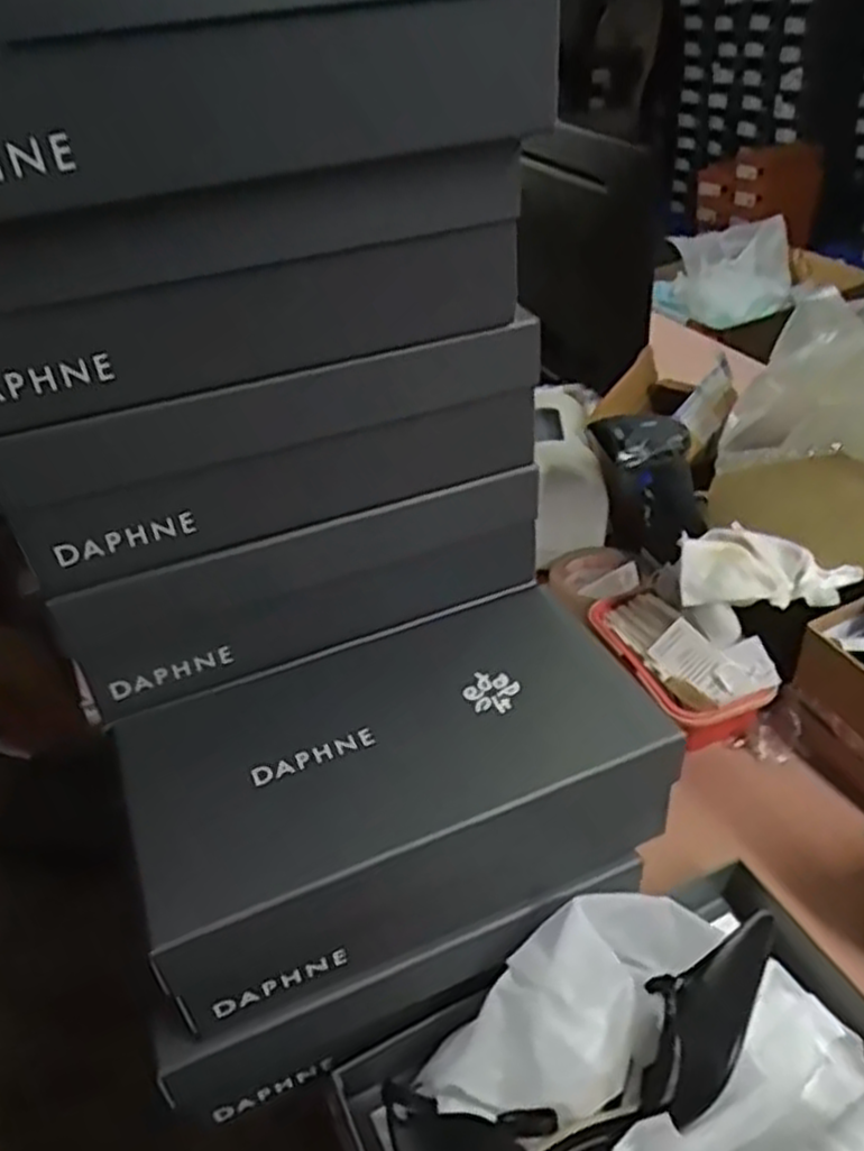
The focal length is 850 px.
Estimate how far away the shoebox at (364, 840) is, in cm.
52.7
